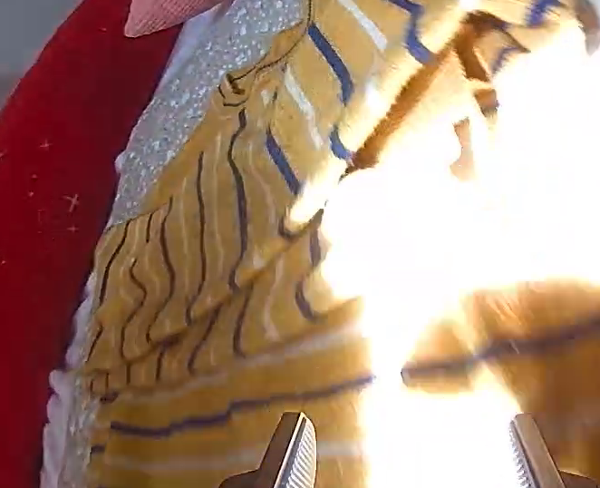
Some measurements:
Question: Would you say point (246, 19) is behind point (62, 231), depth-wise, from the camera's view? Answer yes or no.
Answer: No.

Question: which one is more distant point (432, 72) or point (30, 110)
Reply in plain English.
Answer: Comparing how far point (432, 72) and point (30, 110) are from the camera, the farther is point (30, 110).

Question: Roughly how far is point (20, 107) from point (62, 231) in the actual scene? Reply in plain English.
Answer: The estimated distance from point (62, 231) to point (20, 107) is 21.0 centimeters.

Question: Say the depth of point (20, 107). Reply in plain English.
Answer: In camera coordinates, point (20, 107) has a depth of 69.6 centimeters.

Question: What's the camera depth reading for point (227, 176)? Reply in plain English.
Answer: Point (227, 176) is at a depth of 29.5 centimeters.

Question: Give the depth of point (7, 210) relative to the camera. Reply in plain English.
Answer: Seen from the camera, point (7, 210) lies at a depth of 60.6 centimeters.

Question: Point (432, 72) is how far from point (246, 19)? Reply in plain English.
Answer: Straight-line distance, point (246, 19) to point (432, 72): 32.7 centimeters.

